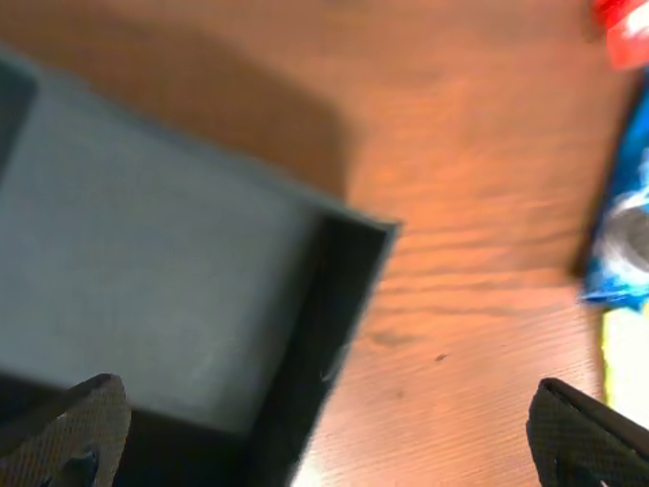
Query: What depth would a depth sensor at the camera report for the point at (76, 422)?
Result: About 78mm from the camera.
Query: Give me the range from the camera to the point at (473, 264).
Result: 312mm.
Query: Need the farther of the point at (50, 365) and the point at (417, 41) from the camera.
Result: The point at (417, 41) is more distant.
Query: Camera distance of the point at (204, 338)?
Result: Somewhere near 263mm.
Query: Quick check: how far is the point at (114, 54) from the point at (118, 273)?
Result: About 118mm.
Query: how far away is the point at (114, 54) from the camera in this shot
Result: Looks like 233mm.
